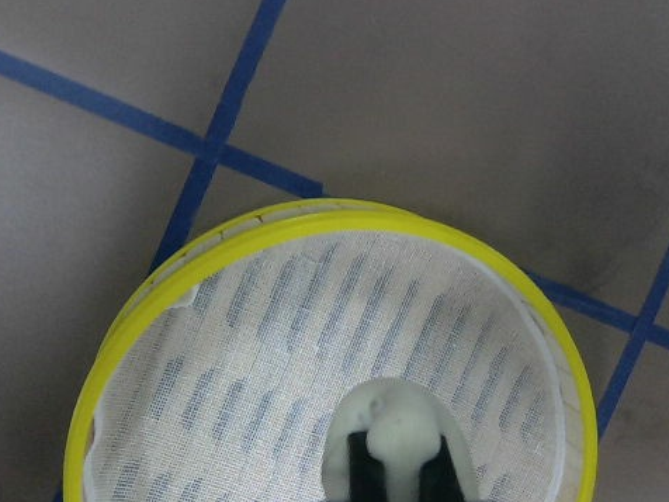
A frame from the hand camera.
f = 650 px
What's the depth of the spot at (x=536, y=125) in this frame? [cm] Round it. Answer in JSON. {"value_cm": 32}
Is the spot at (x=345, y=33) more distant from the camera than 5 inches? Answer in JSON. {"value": true}
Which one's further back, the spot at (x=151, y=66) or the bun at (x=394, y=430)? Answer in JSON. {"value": "spot at (x=151, y=66)"}
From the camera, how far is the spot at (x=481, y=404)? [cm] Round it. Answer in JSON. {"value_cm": 31}
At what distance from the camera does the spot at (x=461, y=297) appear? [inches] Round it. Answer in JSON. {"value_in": 12}
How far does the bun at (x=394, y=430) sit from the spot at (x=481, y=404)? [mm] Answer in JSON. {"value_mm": 171}
